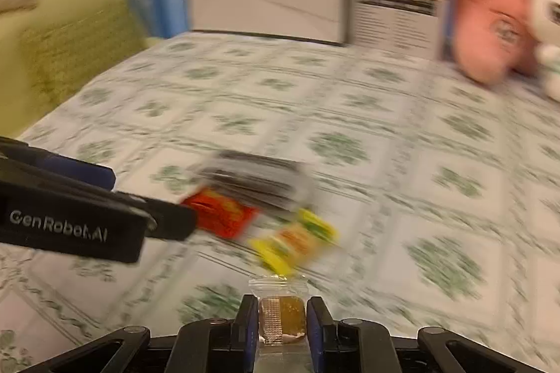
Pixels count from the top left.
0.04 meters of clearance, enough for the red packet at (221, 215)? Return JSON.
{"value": true}
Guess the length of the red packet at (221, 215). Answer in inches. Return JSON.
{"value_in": 1.7}
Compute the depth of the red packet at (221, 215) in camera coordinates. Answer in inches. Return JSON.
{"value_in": 8.8}
